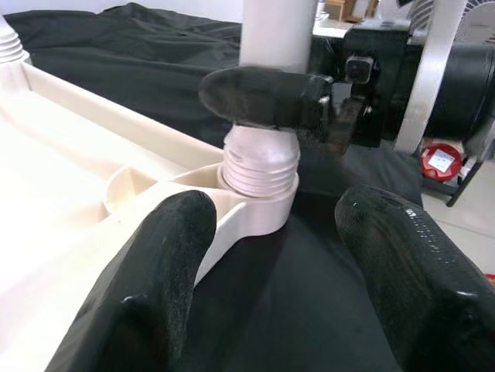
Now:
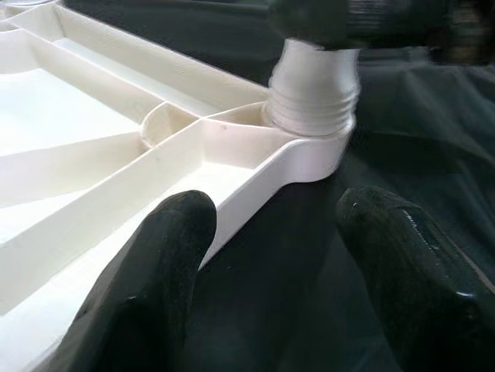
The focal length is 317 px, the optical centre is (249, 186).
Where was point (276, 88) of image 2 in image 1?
[229, 153]
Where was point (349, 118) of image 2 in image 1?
[294, 179]
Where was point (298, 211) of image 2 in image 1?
[251, 262]
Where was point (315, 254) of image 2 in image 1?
[265, 302]
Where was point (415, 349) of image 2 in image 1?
on the gripper
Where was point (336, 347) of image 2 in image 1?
out of view
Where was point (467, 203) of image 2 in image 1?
hidden
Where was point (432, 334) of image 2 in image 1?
on the gripper
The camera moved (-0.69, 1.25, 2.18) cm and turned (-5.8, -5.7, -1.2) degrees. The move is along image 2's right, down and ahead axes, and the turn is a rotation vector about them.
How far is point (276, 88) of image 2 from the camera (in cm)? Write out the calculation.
Match in image 1: (229, 153)
Lens distortion: small
Without the rotation = (229, 153) rotated by (5.8, 5.7, 1.2) degrees = (262, 120)
Disparity in y = 120 - 88 = 32 px
Pixels from centre = 120 - 186 = -66 px
Depth = (focal length * move down - pixels from centre * move ahead) / disparity = (317 * 1.25 - (-66) * 2.18) / 32 = (396.25 - (-143.88)) / 32 = 540.13 / 32 = 16.9 cm
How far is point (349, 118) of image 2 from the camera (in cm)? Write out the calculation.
Match in image 1: (294, 179)
Lens distortion: small
Without the rotation = (294, 179) rotated by (5.8, 5.7, 1.2) degrees = (328, 148)
Disparity in y = 148 - 118 = 30 px
Pixels from centre = 148 - 186 = -38 px
Depth = (focal length * move down - pixels from centre * move ahead) / disparity = (317 * 1.25 - (-38) * 2.18) / 30 = (396.25 - (-82.84)) / 30 = 479.09 / 30 = 16.0 cm
